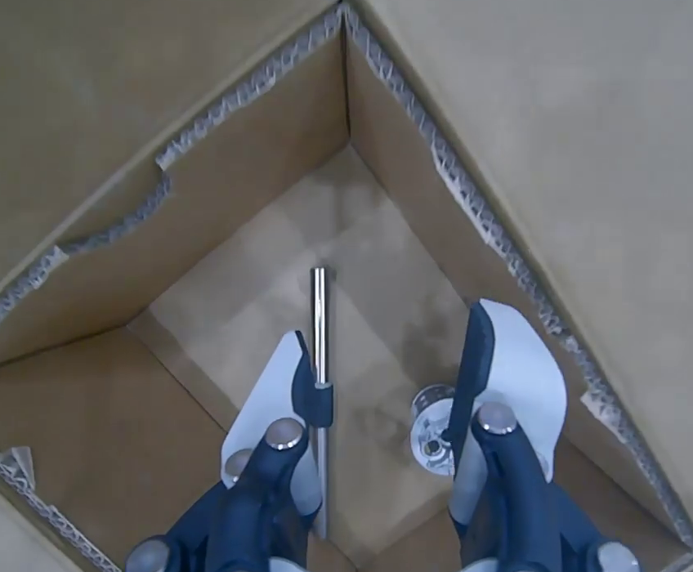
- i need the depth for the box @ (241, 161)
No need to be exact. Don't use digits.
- one hundred ninety-seven millimetres
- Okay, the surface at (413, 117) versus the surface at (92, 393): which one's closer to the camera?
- the surface at (413, 117)
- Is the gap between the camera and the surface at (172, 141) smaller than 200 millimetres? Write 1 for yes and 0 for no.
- 1
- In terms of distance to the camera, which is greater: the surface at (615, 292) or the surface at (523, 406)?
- the surface at (615, 292)
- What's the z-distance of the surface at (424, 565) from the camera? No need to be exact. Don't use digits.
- two hundred eighty-three millimetres
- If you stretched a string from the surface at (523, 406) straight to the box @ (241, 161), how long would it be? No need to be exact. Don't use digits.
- one hundred sixty-eight millimetres
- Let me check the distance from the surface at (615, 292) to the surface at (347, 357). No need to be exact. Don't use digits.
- two hundred twelve millimetres
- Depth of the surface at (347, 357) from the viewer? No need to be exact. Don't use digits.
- three hundred twelve millimetres
